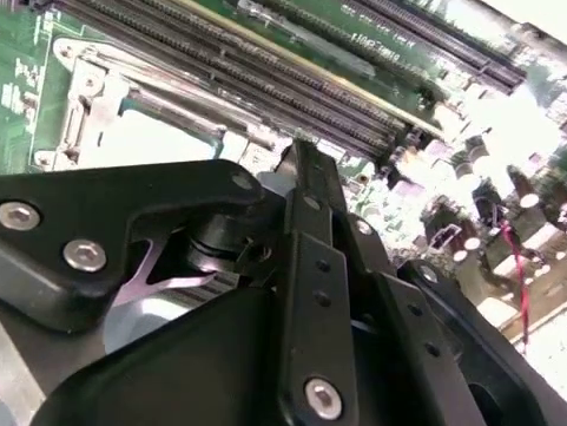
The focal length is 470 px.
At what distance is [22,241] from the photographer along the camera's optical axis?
0.069 m

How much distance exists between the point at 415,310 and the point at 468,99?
103 mm

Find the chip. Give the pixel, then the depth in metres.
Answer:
[151, 137], 0.183 metres

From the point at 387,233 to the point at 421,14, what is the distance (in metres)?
0.099

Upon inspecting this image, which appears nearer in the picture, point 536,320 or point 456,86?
point 456,86

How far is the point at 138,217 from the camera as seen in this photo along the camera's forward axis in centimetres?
8.8

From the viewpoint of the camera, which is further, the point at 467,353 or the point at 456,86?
the point at 456,86

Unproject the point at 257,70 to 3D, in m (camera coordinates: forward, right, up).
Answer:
(0.167, -0.009, 0.051)

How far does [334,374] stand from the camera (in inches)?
2.75

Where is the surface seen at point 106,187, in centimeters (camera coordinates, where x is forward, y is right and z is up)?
(8.9, -3.4, 0.5)

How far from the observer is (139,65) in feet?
0.559

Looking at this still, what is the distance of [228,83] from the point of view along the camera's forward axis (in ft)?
0.561

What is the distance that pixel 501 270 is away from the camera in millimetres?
201

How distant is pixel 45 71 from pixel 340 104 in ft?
0.377

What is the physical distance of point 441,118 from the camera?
0.508 ft

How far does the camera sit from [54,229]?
0.244ft

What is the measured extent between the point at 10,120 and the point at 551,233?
0.227 m
